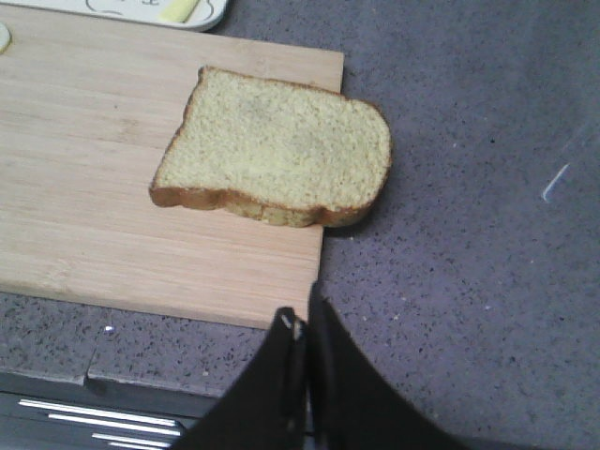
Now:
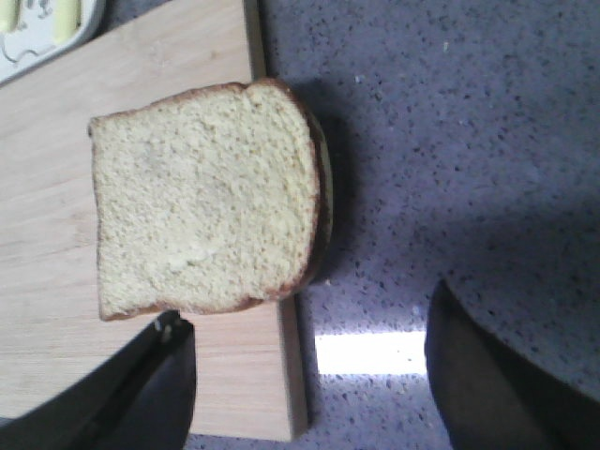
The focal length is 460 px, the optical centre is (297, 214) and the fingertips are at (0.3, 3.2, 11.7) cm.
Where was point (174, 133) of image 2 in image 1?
[284, 100]
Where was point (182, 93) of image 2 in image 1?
[298, 83]
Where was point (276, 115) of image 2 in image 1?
[368, 120]
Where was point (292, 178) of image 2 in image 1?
[372, 153]
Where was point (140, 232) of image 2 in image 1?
[226, 143]
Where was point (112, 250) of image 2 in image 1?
[190, 145]
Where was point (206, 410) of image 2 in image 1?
[224, 291]
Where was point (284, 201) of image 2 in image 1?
[364, 163]
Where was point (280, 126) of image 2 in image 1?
[370, 126]
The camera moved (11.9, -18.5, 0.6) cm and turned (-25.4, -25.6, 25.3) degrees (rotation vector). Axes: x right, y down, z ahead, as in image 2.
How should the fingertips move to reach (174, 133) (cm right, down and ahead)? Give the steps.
Same point in image 1: (284, 100)
Lens distortion: small
Without the rotation = (284, 100) rotated by (25.4, 25.6, -25.3) degrees = (399, -208)
Parallax in y = -208 - 133 = -341 px
Pixels from centre = -208 - 214 = -422 px
Depth = (focal length * move down - pixels from centre * move ahead) / parallax = (460 * (-18.5) - (-422) * 0.6) / (-341) = (-8510 - (-253.2)) / (-341) = -8256.8 / (-341) = 24.2 cm
Right of the camera = (x - centre x) * depth / focal length = (174 - 297) * 24.2 / 460 = -6.5 cm
Down from the camera = (y - centre y) * depth / focal length = (133 - 214) * 24.2 / 460 = -4.3 cm
Offset = (right, down, depth) - fingertips = (-6.5, -4.3, 24.2) - (0.3, 3.2, 11.7) = (-6.8, -7.5, 12.5) cm
Would closing now pinch that exact spot? no
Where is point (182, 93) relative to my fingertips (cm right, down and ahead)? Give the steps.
Same point in image 1: (298, 83)
Lens distortion: small
Without the rotation = (298, 83) rotated by (25.4, 25.6, -25.3) degrees = (407, -249)
Parallax in y = -249 - 93 = -342 px
Pixels from centre = -249 - 214 = -463 px
Depth = (focal length * move down - pixels from centre * move ahead) / parallax = (460 * (-18.5) - (-463) * 0.6) / (-342) = (-8510 - (-277.8)) / (-342) = -8232.2 / (-342) = 24.1 cm
Right of the camera = (x - centre x) * depth / focal length = (182 - 297) * 24.1 / 460 = -6.0 cm
Down from the camera = (y - centre y) * depth / focal length = (93 - 214) * 24.1 / 460 = -6.3 cm
Offset = (right, down, depth) - fingertips = (-6.0, -6.3, 24.1) - (0.3, 3.2, 11.7) = (-6.3, -9.5, 12.4) cm
Would closing now pinch that exact spot? no
